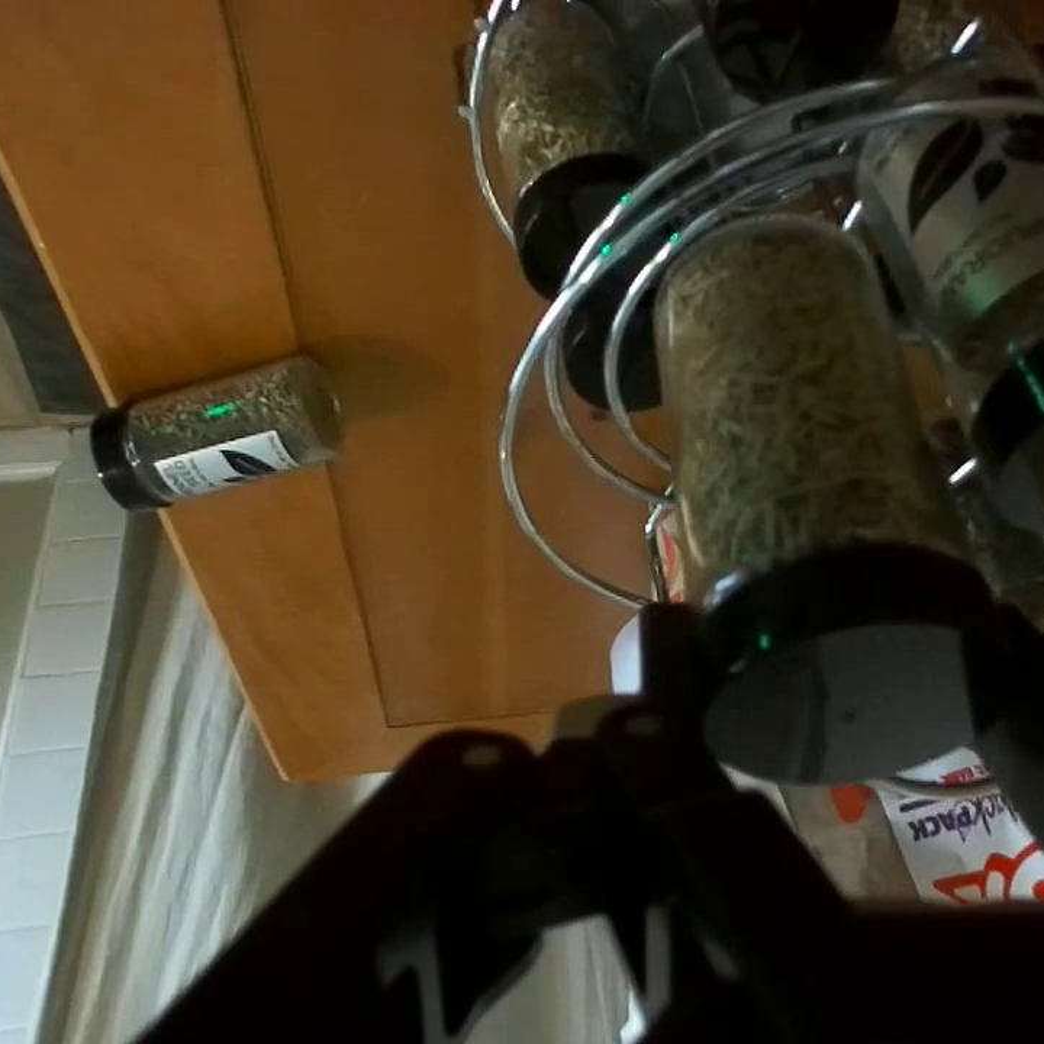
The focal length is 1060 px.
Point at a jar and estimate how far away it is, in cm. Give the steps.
Pixel: (195, 440)
Endpoints: (97, 468), (335, 401)
Span in the image = √((335 - 97)² + (468 - 401)²) = 247 px
Actual span ≈ 9.8 cm
Distance = focal length · actual span / span in the image = 1060 · 9.8 / 247 = 42.1 cm
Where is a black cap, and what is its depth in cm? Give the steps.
Pixel: (137, 498)
Endpoints: (101, 414), (144, 511)
Span in the image = √((144 - 101)² + (511 - 414)²) = 106 px
Actual span ≈ 4.3 cm
Distance = focal length · actual span / span in the image = 1060 · 4.3 / 106 = 43.0 cm
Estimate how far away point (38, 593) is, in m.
1.523
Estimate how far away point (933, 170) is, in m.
0.209
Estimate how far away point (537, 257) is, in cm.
29.1
